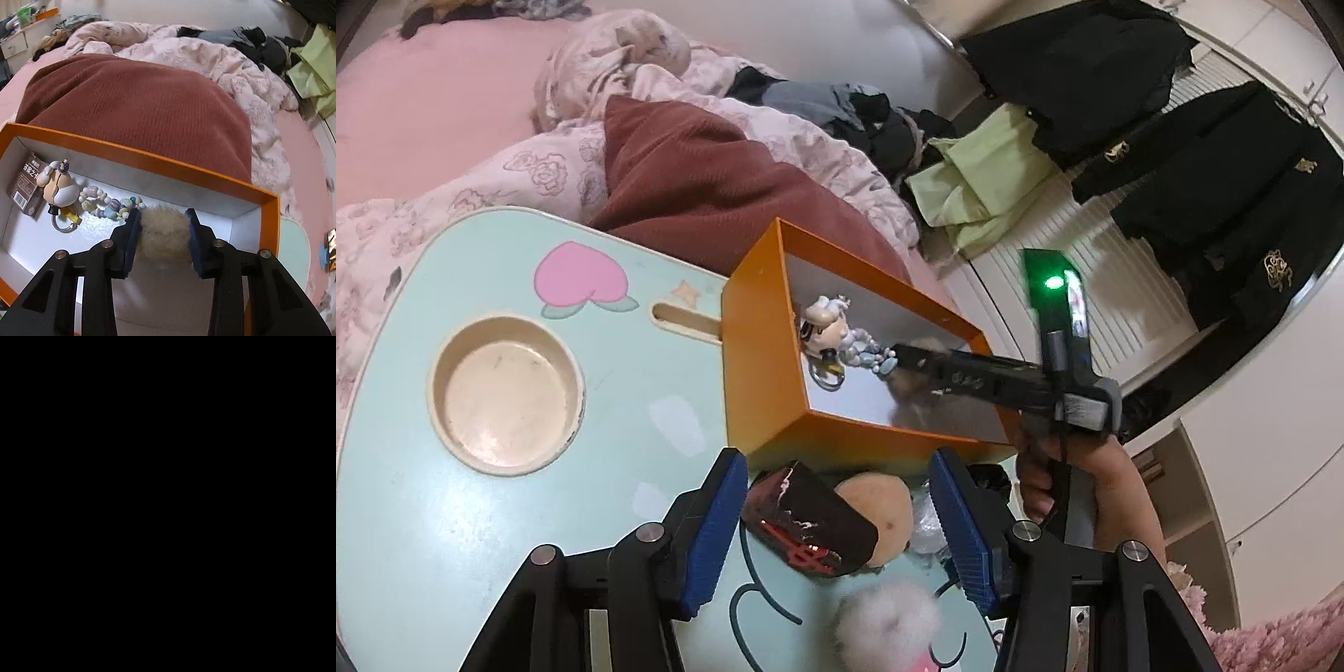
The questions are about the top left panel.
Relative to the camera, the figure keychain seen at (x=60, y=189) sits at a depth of 10.6 cm.
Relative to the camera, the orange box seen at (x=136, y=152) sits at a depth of 8.9 cm.
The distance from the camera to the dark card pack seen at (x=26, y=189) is 10.6 cm.
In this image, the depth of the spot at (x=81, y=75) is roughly 15.1 cm.
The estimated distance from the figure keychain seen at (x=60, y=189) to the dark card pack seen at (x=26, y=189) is 4.8 cm.
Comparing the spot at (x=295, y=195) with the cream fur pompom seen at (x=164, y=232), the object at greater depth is the spot at (x=295, y=195).
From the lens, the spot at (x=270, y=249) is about 7.6 cm away.
